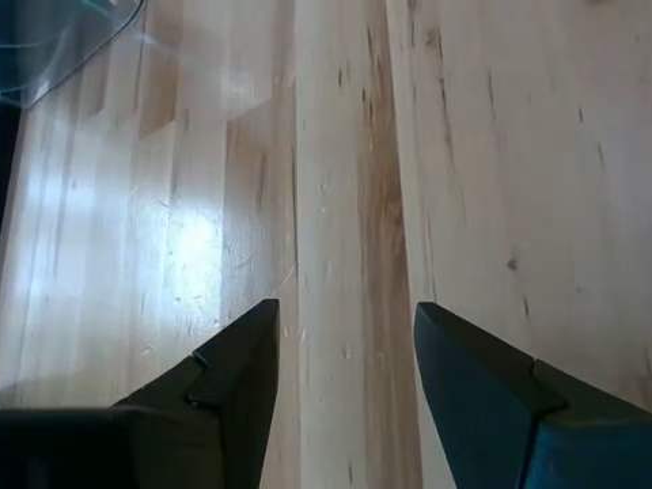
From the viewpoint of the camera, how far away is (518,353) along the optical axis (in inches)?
3.04

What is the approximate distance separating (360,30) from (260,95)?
5.7 centimetres

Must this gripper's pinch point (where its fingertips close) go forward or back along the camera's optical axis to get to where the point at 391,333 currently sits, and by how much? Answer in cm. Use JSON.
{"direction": "forward", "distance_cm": 3.5}

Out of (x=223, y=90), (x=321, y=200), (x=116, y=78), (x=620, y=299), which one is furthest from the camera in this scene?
(x=116, y=78)

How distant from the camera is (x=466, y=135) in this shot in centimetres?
14.2

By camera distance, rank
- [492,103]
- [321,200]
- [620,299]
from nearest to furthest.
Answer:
[620,299]
[492,103]
[321,200]

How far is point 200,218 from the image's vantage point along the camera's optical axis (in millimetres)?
220

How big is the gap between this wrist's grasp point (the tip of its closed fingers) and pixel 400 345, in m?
0.04

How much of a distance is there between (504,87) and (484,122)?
1.2cm

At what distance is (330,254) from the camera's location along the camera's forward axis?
16.6 centimetres

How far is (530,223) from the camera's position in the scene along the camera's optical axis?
0.13 metres

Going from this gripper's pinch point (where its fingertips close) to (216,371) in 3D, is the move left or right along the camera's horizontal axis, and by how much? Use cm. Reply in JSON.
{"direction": "left", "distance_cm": 2.5}

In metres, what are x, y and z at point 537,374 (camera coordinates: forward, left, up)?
(0.070, -0.033, -0.021)

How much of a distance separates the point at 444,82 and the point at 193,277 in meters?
0.14

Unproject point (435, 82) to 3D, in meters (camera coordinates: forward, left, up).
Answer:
(0.152, -0.038, 0.056)

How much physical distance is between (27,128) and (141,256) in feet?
0.98

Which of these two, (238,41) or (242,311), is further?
(238,41)

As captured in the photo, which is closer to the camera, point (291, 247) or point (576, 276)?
point (576, 276)

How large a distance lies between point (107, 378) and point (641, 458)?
0.863 ft

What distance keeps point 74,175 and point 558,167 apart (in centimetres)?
33.6

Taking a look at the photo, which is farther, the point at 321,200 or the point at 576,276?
the point at 321,200

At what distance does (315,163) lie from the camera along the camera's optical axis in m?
0.18

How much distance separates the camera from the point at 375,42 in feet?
0.56

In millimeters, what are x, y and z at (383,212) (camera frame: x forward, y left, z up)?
(155, -20, 11)

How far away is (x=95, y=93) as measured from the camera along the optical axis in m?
0.34

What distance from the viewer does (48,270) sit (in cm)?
32.9

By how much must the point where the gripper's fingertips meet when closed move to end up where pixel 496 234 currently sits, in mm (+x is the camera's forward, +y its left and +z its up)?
(22, -43, 23)
